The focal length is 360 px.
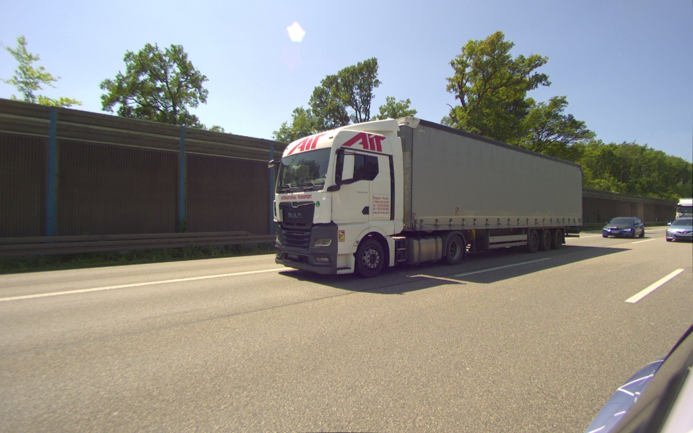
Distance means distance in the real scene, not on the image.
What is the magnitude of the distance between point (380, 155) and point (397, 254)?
8.08 ft

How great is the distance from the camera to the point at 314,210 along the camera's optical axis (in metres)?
8.42

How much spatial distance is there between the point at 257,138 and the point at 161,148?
13.6 feet

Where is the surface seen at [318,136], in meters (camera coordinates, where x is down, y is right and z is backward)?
(-1.81, -0.57, -8.91)

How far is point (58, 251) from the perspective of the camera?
413 inches

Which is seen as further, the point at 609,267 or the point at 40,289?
the point at 609,267

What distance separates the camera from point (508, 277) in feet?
28.2

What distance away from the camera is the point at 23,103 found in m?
11.3

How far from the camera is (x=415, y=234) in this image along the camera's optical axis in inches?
429

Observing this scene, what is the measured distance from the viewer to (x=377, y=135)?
8968 mm

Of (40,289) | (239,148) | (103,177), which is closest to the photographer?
(40,289)

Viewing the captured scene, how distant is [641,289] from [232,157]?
14.2 metres

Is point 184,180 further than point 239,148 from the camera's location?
No

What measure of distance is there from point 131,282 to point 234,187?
26.3ft

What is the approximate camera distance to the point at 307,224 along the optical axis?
29.0 ft

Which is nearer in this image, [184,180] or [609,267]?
[609,267]

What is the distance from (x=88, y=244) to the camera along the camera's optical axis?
11.0 metres

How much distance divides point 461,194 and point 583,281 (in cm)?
400

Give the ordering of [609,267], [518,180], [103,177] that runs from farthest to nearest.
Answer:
[518,180]
[103,177]
[609,267]

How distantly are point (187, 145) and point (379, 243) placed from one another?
968cm

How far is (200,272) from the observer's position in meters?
9.56

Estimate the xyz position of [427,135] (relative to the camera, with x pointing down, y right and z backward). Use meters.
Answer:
(-2.03, 2.38, -9.88)

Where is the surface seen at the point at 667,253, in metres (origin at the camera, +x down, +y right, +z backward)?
(1.55, 12.86, -14.16)
